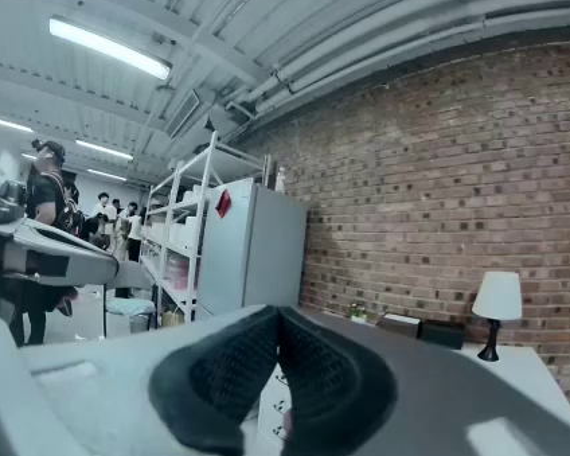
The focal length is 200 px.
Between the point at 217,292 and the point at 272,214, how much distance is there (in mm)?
594

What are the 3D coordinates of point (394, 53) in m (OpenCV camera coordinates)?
(0.768, -1.171, 1.007)

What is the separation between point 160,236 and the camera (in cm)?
240.3

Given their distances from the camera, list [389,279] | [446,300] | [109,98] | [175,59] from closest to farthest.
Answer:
[446,300] < [389,279] < [175,59] < [109,98]

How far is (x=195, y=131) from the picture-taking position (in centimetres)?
265.9

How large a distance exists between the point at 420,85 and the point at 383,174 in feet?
2.233

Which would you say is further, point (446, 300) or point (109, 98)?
point (109, 98)

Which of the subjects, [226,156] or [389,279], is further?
[226,156]

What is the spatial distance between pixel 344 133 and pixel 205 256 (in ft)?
4.533

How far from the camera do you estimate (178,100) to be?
2.329 m

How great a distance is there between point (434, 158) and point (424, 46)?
855 mm

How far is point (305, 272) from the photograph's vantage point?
5.052 ft

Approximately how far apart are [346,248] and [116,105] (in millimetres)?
3704

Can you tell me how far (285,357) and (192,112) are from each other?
277.2cm

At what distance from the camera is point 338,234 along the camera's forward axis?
1.390 meters

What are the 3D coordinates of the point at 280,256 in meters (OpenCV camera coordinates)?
(-0.030, 0.182, 1.315)

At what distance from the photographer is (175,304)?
6.951ft

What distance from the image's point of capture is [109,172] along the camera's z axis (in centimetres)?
439.3

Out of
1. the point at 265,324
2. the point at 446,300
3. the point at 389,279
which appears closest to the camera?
the point at 265,324

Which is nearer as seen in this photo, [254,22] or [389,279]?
[389,279]

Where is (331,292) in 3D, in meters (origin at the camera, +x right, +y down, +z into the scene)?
(0.314, 0.443, 1.367)

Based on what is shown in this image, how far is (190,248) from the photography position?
1.600m

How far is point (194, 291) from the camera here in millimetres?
1580
